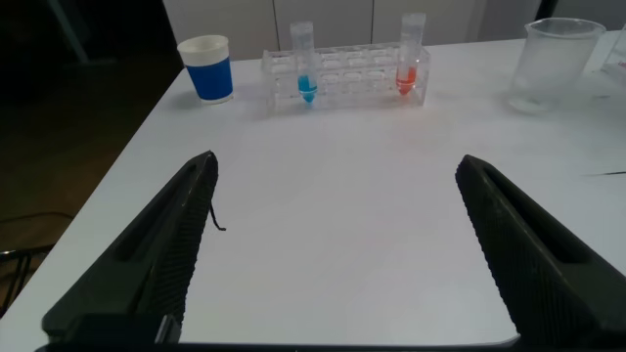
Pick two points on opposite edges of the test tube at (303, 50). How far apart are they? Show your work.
True size ≈ 10.8 cm
Edges: (301, 23), (307, 101)
Size in pixels = sqrt((307 - 301)^2 + (101 - 23)^2) = 78 px
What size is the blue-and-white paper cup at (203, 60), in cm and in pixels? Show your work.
True size ≈ 10.7 cm
Edges: (201, 37), (208, 103)
Size in pixels = sqrt((208 - 201)^2 + (103 - 37)^2) = 66 px
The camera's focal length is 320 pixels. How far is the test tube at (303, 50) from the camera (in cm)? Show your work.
Distance = focal length * true size / size in pixels = 320 * 10.8 / 78 = 44.3 cm
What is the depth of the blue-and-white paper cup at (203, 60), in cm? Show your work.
Distance = focal length * true size / size in pixels = 320 * 10.7 / 66 = 51.9 cm
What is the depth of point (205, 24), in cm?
121.9
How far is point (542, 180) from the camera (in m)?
0.34
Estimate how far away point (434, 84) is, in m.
0.52
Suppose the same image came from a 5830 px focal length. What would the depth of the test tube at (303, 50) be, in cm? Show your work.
Distance = focal length * true size / size in pixels = 5830 * 10.8 / 78 = 807.2 cm
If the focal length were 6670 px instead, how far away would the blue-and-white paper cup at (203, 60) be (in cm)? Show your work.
Distance = focal length * true size / size in pixels = 6670 * 10.7 / 66 = 1081.3 cm
